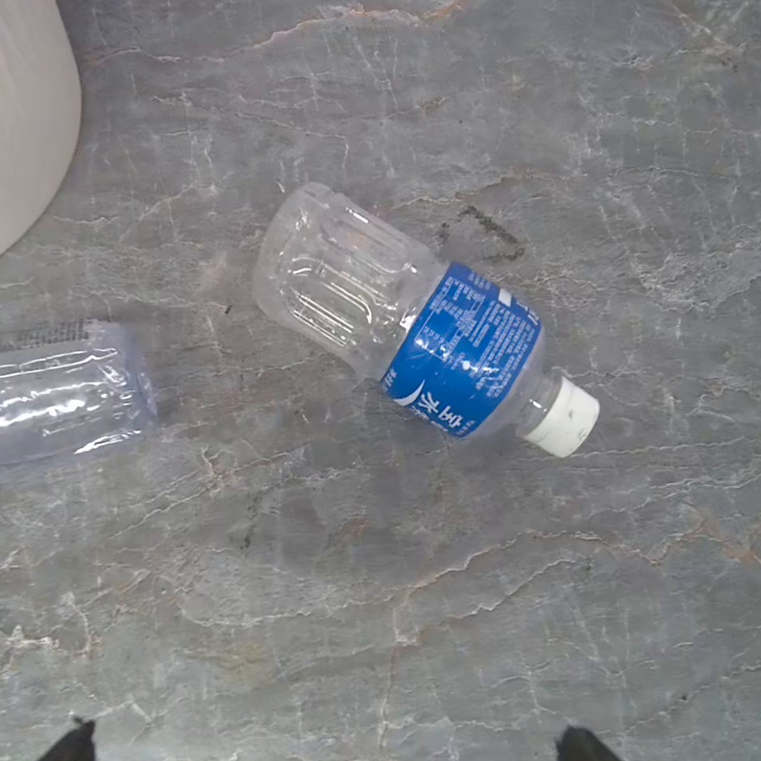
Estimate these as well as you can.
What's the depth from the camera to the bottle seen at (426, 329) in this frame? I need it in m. 0.222
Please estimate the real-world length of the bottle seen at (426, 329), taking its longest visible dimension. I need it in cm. 16.2
